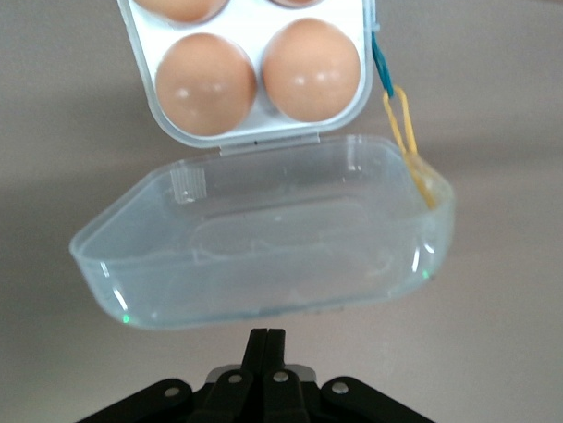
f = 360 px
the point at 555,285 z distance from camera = 10 in
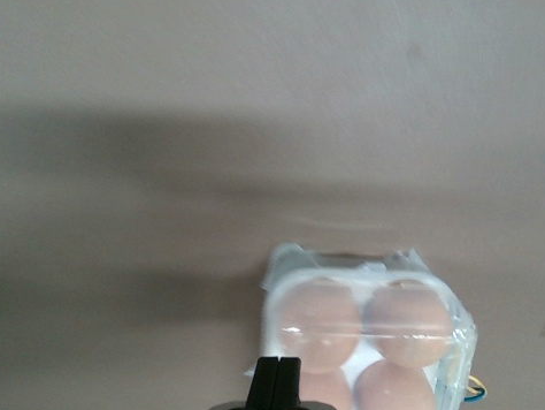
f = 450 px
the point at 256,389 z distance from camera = 5 in
